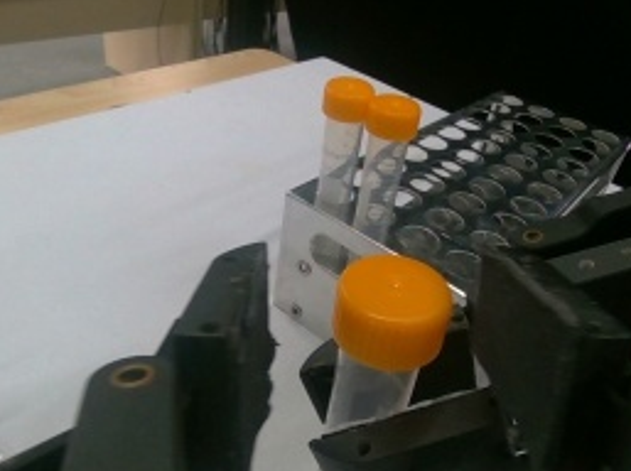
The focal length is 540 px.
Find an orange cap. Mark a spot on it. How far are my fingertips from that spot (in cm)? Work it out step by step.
Where the fingertips would meet: pixel (366, 289), depth ≈ 11.2 cm
Orange cap: pixel (394, 307), depth ≈ 9.5 cm
Ahead = object depth - fingertip depth = 9.5 - 11.2 = -1.7 cm
Right of the fingertips ≈ 0.4 cm
Down from the fingertips ≈ 0.3 cm
Distance = √(ahead² + right² + down²) = √((-1.7)² + 0.4² + 0.3²) = 1.8 cm
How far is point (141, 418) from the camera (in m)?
0.062
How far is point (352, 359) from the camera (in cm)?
10.1
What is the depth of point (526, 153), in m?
0.318
